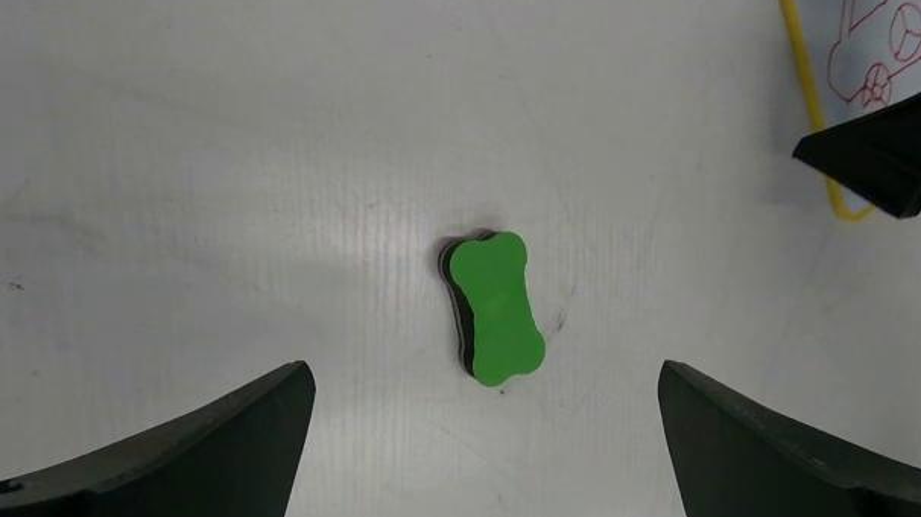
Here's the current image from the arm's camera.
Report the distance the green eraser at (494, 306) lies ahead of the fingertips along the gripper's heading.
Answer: About 10.4cm.
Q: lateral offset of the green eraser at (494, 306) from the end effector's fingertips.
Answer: Right: 0.3cm.
